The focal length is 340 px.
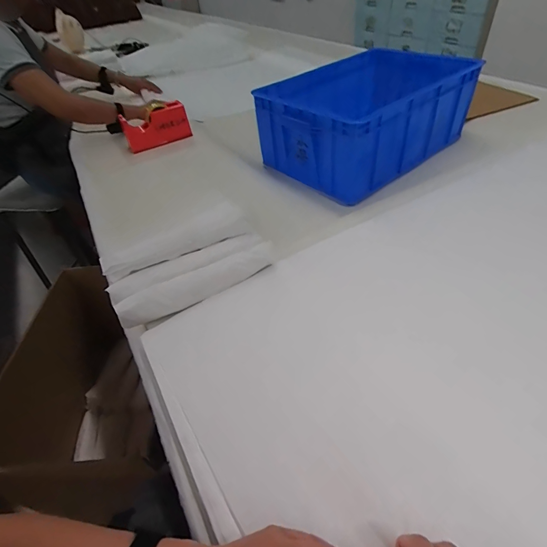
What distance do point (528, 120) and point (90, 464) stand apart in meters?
1.504

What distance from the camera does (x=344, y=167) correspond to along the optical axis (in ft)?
2.637

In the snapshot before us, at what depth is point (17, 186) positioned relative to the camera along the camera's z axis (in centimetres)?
118.4

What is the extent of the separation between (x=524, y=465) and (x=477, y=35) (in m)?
2.436

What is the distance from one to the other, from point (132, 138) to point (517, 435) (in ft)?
3.811

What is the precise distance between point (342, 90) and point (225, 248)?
2.378 ft

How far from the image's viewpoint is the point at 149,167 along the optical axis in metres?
1.066

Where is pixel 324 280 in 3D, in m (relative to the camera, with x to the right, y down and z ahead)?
(0.101, 0.013, 0.667)

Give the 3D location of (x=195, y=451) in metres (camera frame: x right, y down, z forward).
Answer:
(-0.096, 0.219, 0.418)

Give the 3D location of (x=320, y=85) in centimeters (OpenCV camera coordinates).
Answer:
(13.7, -55.0, 99.4)

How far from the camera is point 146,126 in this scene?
1047 millimetres

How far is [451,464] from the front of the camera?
0.528m

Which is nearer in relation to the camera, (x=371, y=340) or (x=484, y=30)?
(x=371, y=340)

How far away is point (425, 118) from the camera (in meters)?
0.840

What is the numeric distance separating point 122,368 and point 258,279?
0.806m

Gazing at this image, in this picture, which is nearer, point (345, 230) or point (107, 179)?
point (345, 230)

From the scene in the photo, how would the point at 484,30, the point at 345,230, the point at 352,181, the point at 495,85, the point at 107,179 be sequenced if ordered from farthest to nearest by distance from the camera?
the point at 484,30
the point at 495,85
the point at 107,179
the point at 352,181
the point at 345,230

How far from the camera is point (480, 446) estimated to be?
537 mm

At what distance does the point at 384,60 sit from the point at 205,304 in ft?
3.100

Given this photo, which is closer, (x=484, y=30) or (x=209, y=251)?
(x=209, y=251)

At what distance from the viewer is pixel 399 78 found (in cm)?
106.9

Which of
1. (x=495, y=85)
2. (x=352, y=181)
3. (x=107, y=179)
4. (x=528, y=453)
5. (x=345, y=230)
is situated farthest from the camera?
(x=495, y=85)

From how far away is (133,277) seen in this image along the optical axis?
598 millimetres
